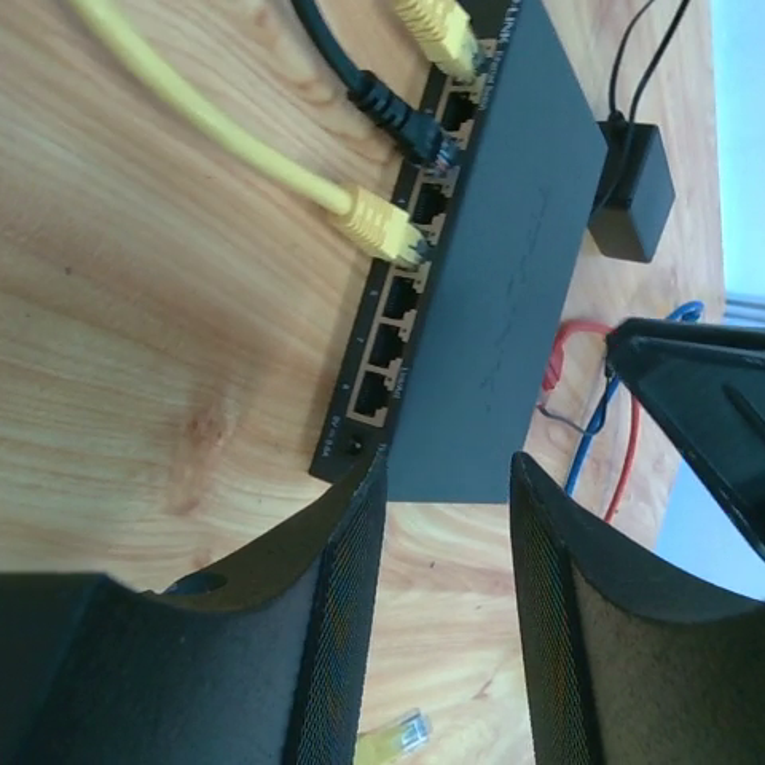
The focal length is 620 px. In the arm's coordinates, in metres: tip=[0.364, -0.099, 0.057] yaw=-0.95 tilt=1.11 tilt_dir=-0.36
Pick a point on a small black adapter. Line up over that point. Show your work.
Small black adapter: at (631, 192)
Going straight down, the gripper lands at: (292, 428)
Error right in the picture ≈ 0.197 m
Error up in the picture ≈ 0.058 m
Picture right, in the arm's axes = (cos(yaw), sin(yaw)) = (cos(-0.95), sin(-0.95)) = (0.582, -0.813)
Picture up, in the arm's axes = (-sin(yaw), cos(yaw)) = (0.813, 0.582)
Move = error right × picture right + error up × picture up = 0.197 × (0.582, -0.813) + 0.058 × (0.813, 0.582) = (0.162, -0.126) m
Goal = tip + move = (0.364, -0.099) + (0.162, -0.126) = (0.526, -0.225) m
Distance to move = √(0.162² + (-0.126)²) = 0.205 m
Lined up before moving (within 0.02 m)? 0.205 ≥ 0.02, so no
